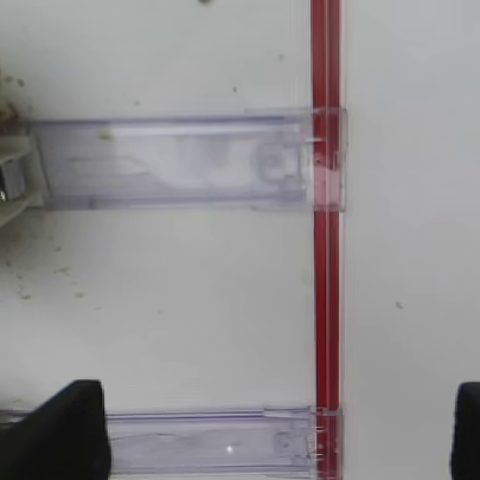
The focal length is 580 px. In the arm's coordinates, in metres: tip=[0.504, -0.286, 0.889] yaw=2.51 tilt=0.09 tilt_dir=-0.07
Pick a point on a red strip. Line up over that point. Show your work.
Red strip: pixel (325, 237)
Going straight down, the gripper lands at: (303, 222)
Offset right in the picture: about 0.008 m
Offset up in the picture: about -0.006 m
Picture right, in the arm's axes = (cos(yaw), sin(yaw)) = (cos(2.51), sin(2.51)) = (-0.807, 0.590)
Picture up, in the arm's axes = (-sin(yaw), cos(yaw)) = (-0.590, -0.807)
Move = offset right * picture right + offset up * picture up = 0.008 * (-0.807, 0.590) + (-0.006) * (-0.590, -0.807) = (-0.003, 0.010) m
Target = tip + move = (0.504, -0.286) + (-0.003, 0.010) = (0.501, -0.276) m
Length of the move = sqrt((-0.003)^2 + 0.010^2) = 0.010 m
Lined up to begin with (within 0.02 m)? 0.010 < 0.02, so yes
